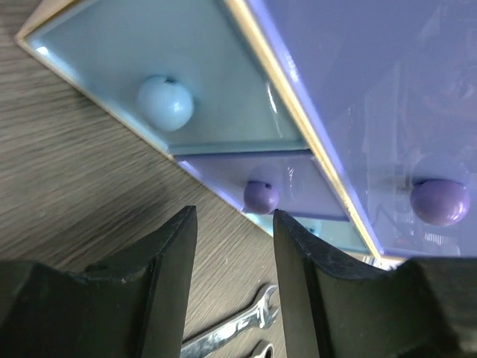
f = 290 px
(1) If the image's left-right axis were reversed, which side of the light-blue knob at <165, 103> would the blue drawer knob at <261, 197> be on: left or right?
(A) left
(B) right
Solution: (A) left
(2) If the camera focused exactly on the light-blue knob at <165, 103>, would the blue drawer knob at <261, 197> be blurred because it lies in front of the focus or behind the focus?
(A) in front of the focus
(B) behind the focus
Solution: (B) behind the focus
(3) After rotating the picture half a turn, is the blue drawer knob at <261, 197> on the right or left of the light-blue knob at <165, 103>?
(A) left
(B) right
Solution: (A) left
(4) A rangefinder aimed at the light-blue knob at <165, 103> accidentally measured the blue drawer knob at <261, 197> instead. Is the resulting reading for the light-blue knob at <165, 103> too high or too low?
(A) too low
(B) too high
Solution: (B) too high
